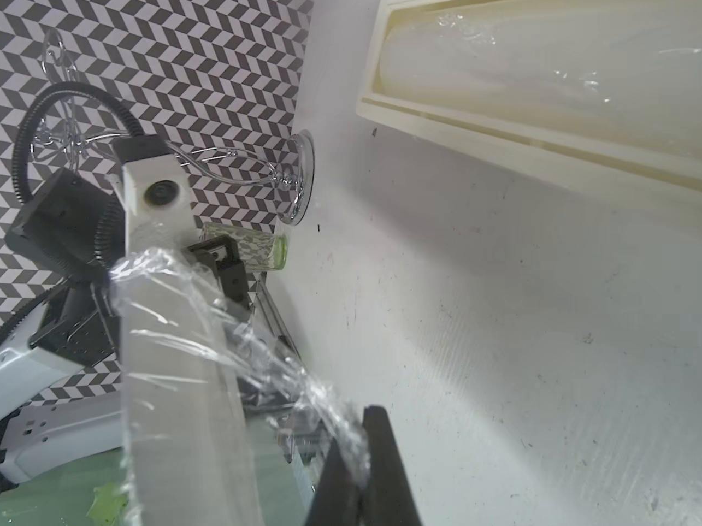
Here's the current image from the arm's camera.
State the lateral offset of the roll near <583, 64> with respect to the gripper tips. 104 millimetres right
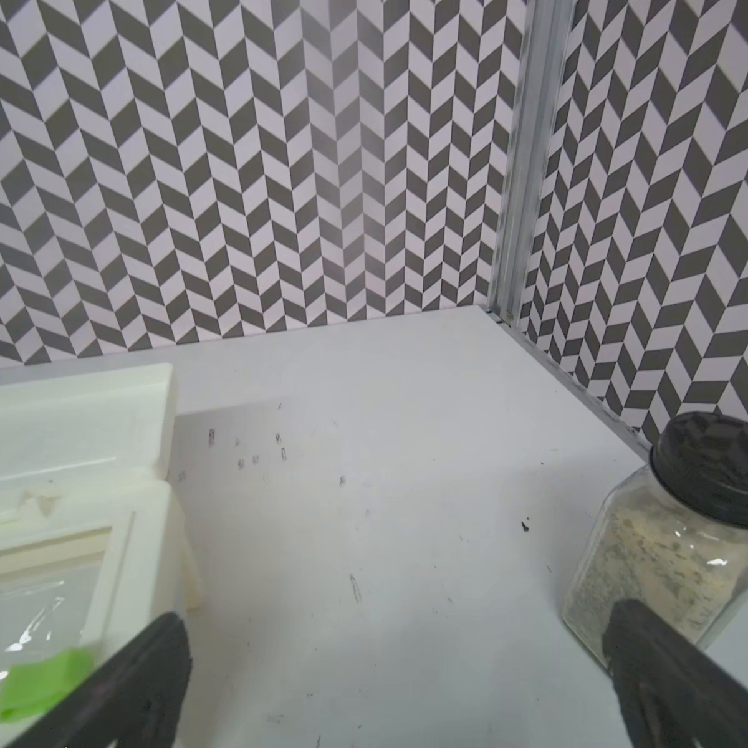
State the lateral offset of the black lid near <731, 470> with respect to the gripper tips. 128 millimetres right
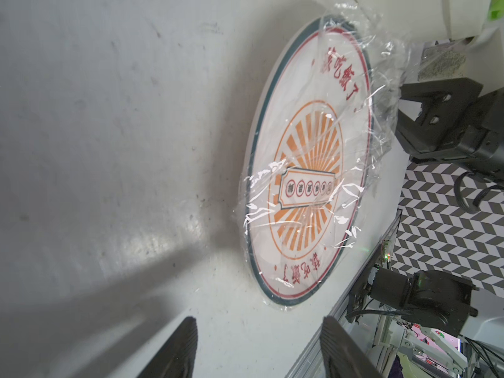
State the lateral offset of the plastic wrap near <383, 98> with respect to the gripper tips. 133 millimetres right
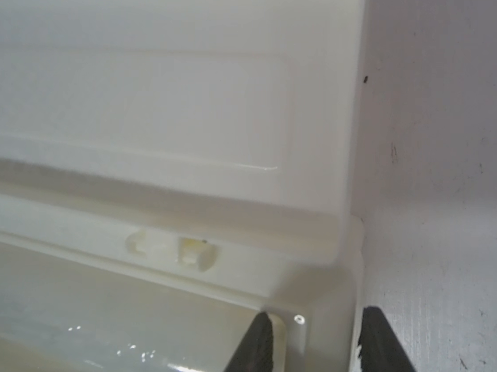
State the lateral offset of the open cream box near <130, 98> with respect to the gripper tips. 68 millimetres left
